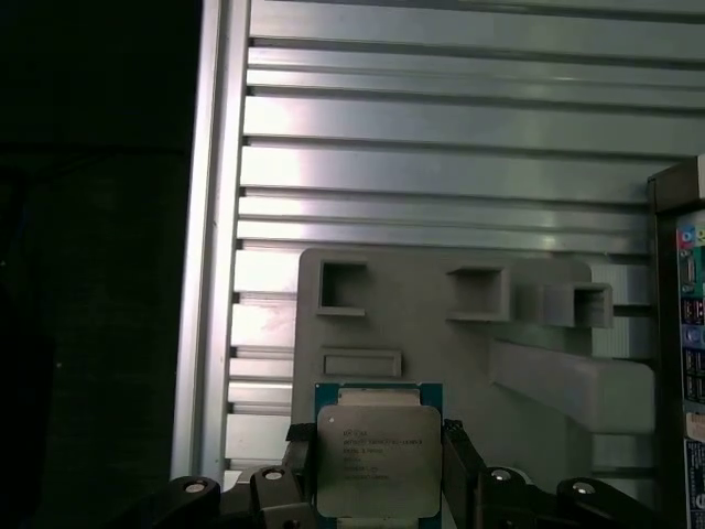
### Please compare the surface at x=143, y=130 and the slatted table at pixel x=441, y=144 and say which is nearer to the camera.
That's the slatted table at pixel x=441, y=144.

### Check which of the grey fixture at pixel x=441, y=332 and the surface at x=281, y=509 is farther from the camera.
The grey fixture at pixel x=441, y=332 is more distant.

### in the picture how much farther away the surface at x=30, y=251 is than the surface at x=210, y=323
The surface at x=30, y=251 is 81.9 centimeters farther back.

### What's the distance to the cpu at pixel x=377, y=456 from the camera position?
14.8 centimeters or so.

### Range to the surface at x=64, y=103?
Looks like 117.1 centimeters.

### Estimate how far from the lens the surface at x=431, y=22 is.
34.6 centimeters from the camera.

